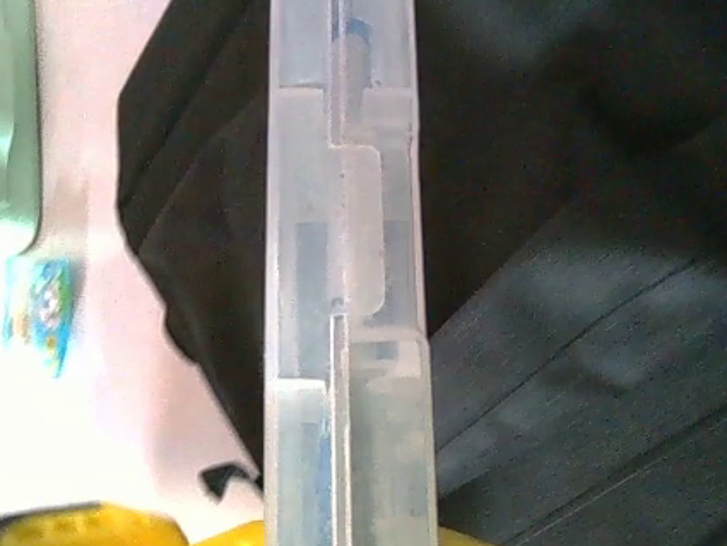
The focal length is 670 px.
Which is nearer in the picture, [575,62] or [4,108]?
[575,62]

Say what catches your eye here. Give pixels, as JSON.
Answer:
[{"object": "clear case", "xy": [342, 250]}]

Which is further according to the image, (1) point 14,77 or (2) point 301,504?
(1) point 14,77

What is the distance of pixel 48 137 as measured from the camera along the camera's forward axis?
1.867ft

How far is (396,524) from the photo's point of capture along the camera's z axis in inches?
2.49

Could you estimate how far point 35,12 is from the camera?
588mm

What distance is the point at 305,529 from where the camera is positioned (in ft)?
0.208

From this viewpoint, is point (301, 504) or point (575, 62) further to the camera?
point (575, 62)

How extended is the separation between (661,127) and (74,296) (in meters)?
0.472

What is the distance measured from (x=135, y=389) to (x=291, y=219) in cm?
42.7

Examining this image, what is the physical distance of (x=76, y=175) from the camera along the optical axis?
0.531 m

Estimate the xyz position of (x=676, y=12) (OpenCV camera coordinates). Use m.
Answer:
(0.081, -0.067, 0.179)

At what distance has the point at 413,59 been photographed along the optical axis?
0.261 ft

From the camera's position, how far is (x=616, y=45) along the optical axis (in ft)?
0.619

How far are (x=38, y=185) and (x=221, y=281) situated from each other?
0.371 metres

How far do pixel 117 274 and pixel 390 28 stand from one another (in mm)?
441

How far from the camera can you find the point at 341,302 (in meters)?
0.070

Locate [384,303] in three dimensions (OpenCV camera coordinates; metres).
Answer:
(0.002, 0.003, 0.070)
